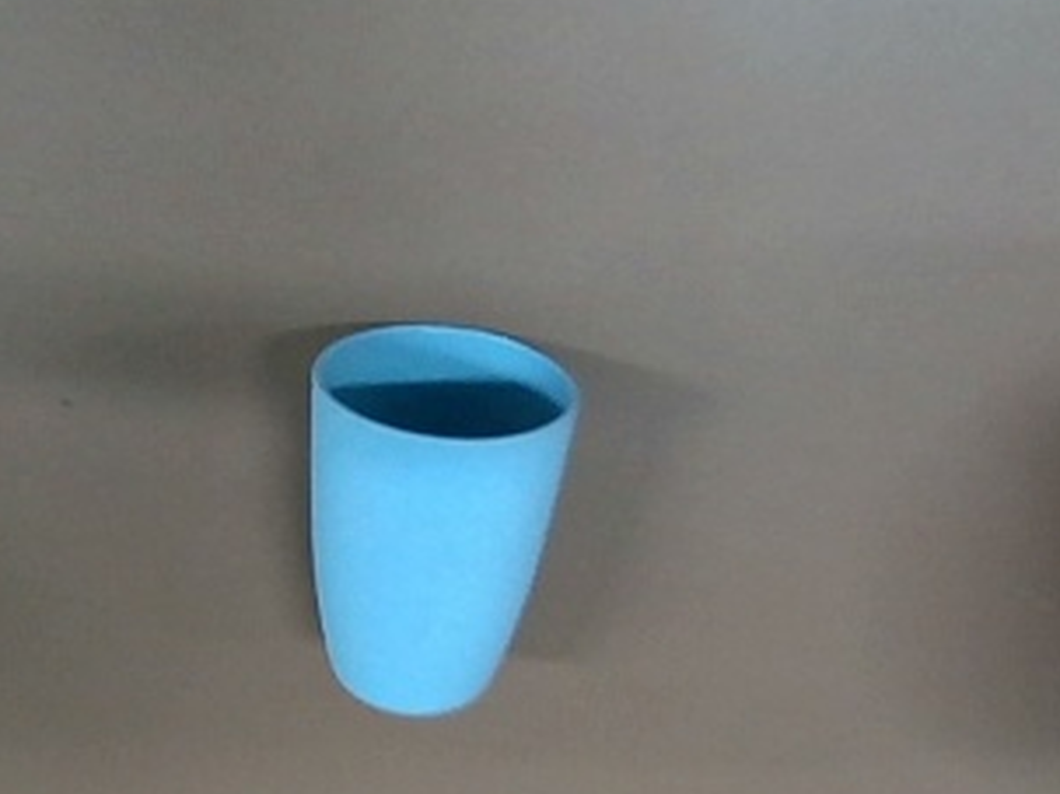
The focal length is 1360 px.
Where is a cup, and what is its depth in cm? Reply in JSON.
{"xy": [439, 515], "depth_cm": 38.3}
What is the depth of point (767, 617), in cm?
46.1
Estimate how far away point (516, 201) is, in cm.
41.2
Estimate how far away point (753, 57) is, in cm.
39.3
